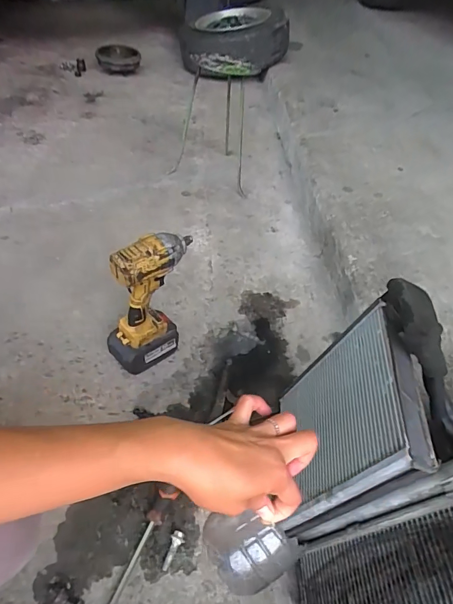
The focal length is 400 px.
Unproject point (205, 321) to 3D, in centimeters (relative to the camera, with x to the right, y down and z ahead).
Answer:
(-4.8, 4.7, 90.2)

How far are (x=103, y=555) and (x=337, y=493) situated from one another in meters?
0.339

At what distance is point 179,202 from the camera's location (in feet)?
4.099

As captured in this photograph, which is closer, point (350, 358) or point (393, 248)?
point (350, 358)

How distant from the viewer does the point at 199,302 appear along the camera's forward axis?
3.091 feet

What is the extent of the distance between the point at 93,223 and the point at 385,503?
93.2 cm

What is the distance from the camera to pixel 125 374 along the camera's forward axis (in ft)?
2.481

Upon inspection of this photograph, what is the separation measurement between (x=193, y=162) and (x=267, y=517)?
1.341 metres

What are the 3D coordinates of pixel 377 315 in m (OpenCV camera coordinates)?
(0.206, 0.021, 0.559)

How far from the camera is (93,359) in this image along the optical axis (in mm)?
771

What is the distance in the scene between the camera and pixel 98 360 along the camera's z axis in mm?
768

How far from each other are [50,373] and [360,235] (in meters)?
0.810

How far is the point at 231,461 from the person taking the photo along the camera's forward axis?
0.280 meters

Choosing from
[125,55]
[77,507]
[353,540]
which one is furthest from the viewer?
[125,55]

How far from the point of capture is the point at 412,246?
1051 mm

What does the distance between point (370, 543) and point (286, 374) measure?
0.389 meters

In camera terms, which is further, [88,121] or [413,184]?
[88,121]

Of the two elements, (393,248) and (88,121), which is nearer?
(393,248)

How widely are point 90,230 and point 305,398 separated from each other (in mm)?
736

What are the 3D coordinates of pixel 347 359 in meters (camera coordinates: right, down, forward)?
(0.177, 0.087, 0.590)

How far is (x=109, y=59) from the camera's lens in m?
1.973

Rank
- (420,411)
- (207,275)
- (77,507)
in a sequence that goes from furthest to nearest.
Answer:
(207,275), (77,507), (420,411)

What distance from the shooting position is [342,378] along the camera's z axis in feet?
1.903
